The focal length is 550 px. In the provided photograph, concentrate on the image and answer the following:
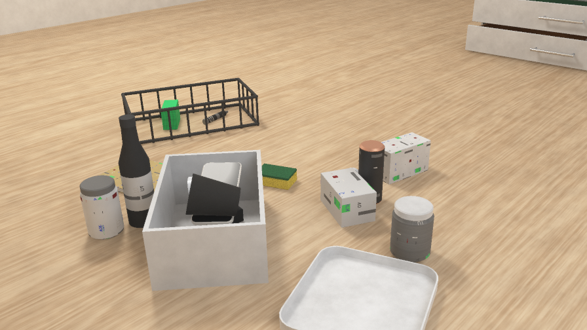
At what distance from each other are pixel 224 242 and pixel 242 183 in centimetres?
29.6

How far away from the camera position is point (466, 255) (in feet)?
3.348

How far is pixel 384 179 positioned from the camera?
4.212 feet

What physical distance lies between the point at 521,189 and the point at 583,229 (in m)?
0.178

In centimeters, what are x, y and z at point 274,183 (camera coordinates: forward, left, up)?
(126.6, 4.3, -4.3)

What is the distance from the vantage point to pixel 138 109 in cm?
177.0

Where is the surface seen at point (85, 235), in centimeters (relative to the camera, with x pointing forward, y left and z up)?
(110.8, 41.8, -14.2)

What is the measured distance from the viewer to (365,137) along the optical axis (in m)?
1.530

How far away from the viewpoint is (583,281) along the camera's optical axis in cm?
94.5

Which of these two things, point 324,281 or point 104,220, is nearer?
point 324,281

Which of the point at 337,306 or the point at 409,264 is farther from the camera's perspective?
the point at 409,264

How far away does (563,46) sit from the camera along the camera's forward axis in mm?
2051

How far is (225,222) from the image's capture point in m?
0.991

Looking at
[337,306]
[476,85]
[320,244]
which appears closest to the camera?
[337,306]

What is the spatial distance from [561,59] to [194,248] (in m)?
1.732

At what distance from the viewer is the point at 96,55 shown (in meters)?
2.400

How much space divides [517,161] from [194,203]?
0.844m

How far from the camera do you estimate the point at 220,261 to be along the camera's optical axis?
93.1cm

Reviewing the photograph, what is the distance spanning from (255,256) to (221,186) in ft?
0.454

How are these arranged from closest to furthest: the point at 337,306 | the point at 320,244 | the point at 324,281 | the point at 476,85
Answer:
1. the point at 337,306
2. the point at 324,281
3. the point at 320,244
4. the point at 476,85

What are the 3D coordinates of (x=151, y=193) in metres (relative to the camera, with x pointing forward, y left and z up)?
(1.117, 0.288, -0.058)

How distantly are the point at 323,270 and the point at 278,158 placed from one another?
0.490m

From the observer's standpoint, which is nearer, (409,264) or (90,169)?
(409,264)
